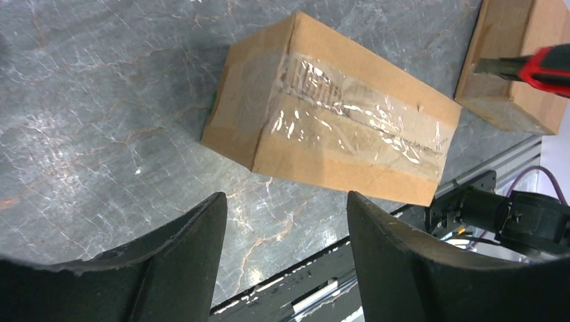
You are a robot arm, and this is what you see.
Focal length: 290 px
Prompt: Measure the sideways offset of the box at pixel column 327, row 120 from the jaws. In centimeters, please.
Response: right: 2.6 centimeters

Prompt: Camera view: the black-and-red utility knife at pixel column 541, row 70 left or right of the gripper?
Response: right

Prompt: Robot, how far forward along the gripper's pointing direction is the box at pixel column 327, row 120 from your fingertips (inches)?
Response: roughly 2.1 inches

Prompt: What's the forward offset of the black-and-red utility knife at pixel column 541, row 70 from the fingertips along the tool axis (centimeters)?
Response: roughly 4.5 centimeters

